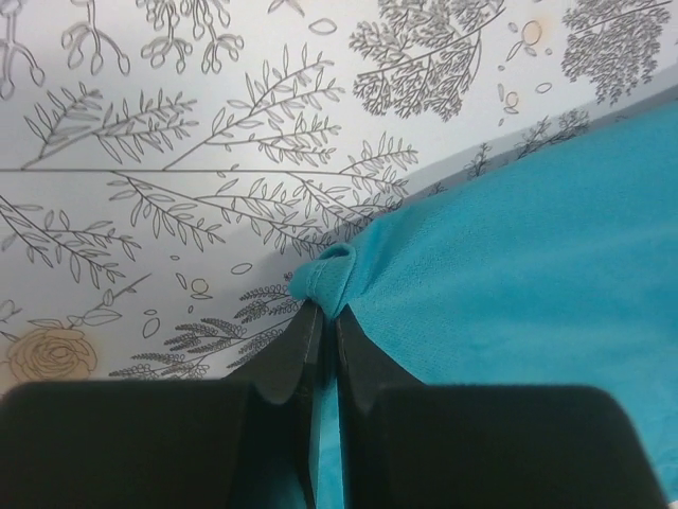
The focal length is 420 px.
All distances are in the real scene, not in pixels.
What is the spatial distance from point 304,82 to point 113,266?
9.1 cm

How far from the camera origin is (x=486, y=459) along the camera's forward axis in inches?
1.17

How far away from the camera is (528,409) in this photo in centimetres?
3.2

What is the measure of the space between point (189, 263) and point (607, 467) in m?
0.140

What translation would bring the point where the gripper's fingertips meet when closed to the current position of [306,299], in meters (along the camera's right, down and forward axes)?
(-0.007, -0.004, -0.004)

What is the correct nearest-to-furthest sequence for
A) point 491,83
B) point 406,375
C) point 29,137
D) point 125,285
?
1. point 406,375
2. point 29,137
3. point 125,285
4. point 491,83

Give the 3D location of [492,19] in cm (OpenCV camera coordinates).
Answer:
(6.2, -9.1, 15.7)

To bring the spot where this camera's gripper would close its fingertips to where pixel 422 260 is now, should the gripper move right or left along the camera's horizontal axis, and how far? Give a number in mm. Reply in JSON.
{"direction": "right", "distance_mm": 36}

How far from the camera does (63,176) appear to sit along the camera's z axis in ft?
0.422

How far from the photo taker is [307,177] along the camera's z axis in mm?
154

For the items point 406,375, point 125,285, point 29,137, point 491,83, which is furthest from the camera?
point 491,83

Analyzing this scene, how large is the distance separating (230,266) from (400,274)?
0.064 m

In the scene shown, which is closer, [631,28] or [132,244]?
[132,244]

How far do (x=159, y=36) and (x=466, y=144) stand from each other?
11.9 cm

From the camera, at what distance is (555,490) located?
0.093ft

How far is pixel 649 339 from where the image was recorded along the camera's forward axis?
0.728ft

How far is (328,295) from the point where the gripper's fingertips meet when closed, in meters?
0.014

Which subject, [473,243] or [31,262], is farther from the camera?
[473,243]

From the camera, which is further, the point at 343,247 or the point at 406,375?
the point at 343,247

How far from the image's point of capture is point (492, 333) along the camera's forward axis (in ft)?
0.612

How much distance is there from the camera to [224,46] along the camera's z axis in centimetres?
13.2

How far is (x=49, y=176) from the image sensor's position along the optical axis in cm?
12.7

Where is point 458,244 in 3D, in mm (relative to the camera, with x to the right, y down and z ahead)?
(50, -5, 163)

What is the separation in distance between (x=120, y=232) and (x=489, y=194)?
0.136 metres

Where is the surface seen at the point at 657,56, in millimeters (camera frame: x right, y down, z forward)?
(150, -92, 188)

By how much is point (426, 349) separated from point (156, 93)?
5.47 inches

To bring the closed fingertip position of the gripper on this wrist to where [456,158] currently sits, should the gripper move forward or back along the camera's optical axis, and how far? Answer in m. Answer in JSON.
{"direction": "forward", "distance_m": 0.022}
